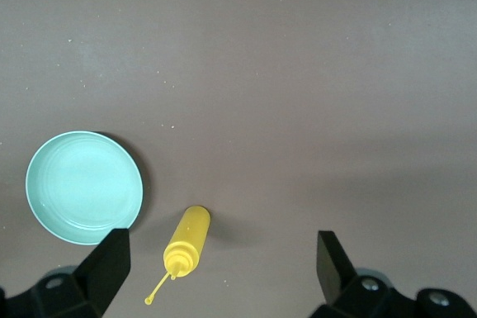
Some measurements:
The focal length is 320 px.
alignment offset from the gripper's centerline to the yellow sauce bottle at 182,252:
left by 7.3 cm, down by 14.2 cm
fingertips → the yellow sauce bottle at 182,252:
28.9 cm
